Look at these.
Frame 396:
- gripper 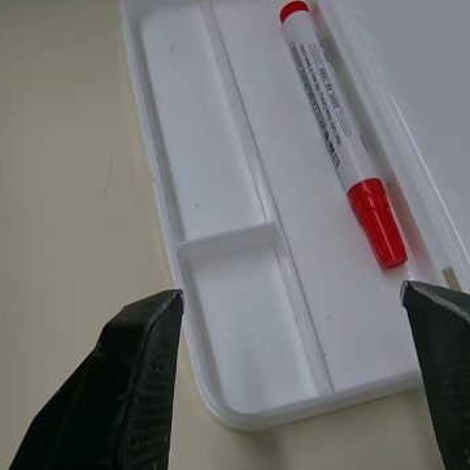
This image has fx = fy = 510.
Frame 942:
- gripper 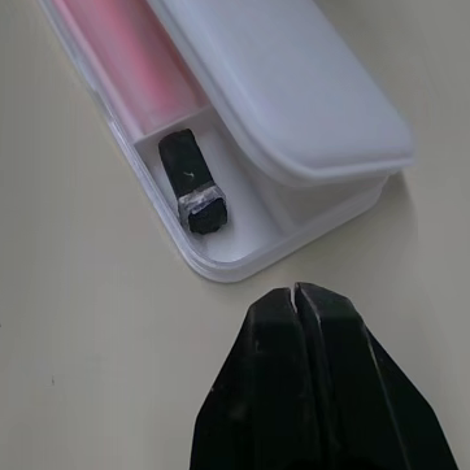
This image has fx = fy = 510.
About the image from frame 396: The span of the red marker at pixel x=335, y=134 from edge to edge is 13 millimeters.
